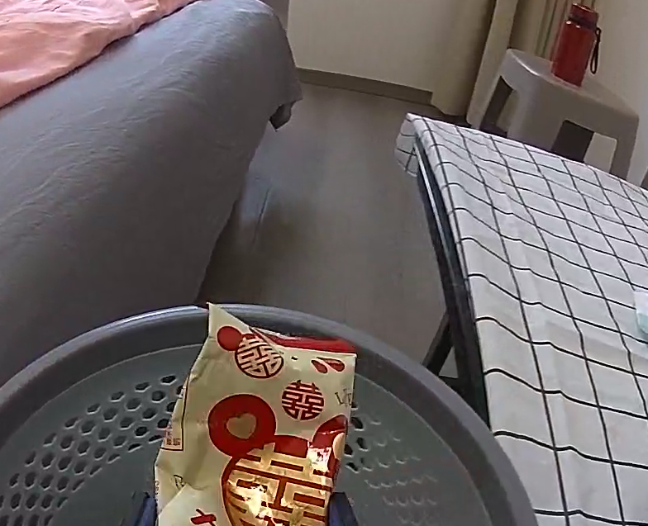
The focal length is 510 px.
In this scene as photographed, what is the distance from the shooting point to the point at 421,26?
5.884ft

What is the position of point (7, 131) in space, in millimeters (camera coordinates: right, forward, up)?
(-256, 363, 128)

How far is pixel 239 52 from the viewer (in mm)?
751

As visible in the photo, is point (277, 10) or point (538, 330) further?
point (277, 10)

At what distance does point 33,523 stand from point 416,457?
0.684 ft

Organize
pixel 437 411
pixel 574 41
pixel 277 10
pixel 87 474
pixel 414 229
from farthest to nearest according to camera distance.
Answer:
pixel 277 10, pixel 414 229, pixel 574 41, pixel 87 474, pixel 437 411

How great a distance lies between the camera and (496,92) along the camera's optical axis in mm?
1122

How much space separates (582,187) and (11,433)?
58.9 centimetres

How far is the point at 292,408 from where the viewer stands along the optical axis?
11.4 centimetres

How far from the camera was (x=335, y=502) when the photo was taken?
105mm

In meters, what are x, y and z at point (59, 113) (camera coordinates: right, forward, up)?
(-0.226, 0.404, 0.149)

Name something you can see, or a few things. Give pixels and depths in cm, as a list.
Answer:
- grey perforated trash basket (38, 443): 20.9 cm
- grey stool (550, 96): 92.9 cm
- red bottle (575, 42): 93.4 cm

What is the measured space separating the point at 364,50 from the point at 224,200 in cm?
141.3

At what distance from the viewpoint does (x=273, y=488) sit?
0.348 ft

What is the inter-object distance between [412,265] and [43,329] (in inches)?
37.68

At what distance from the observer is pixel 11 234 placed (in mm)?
286

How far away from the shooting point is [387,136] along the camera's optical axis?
1697 mm

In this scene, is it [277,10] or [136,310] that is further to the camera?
[277,10]
